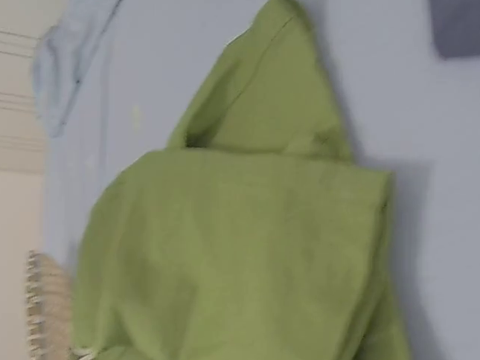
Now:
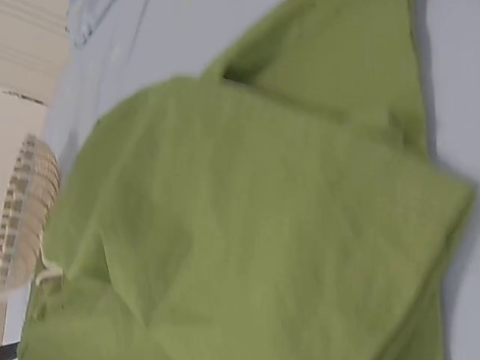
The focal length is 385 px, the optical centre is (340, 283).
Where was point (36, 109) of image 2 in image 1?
[32, 180]
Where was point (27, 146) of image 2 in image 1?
[33, 270]
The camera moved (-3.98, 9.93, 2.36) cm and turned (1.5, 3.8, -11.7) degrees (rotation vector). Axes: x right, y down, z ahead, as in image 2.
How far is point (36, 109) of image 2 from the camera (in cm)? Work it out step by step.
Match in image 1: (32, 180)
Lens distortion: too large to triangulate
Depth by eye ~ 190.8 cm
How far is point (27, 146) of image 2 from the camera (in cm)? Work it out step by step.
Match in image 1: (33, 270)
Lens distortion: too large to triangulate
Depth by eye ~ 47.7 cm
